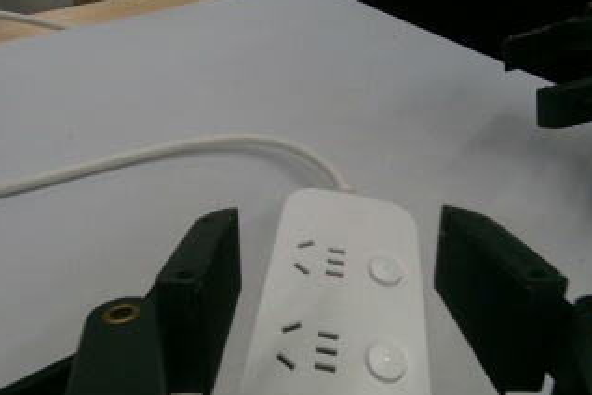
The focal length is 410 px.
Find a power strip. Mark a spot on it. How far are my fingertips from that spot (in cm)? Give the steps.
Where the fingertips would meet: at (330, 241), depth ≈ 11.4 cm
Power strip: at (336, 382), depth ≈ 14.1 cm
Forward = object depth - fingertip depth = 14.1 - 11.4 = 2.7 cm
Right of the fingertips ≈ 0.4 cm
Down from the fingertips ≈ 5.2 cm
Distance = √(forward² + right² + down²) = √(2.7² + 0.4² + 5.2²) = 5.9 cm
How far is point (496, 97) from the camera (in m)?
0.369
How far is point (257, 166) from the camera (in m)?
0.262
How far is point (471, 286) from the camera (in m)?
0.088
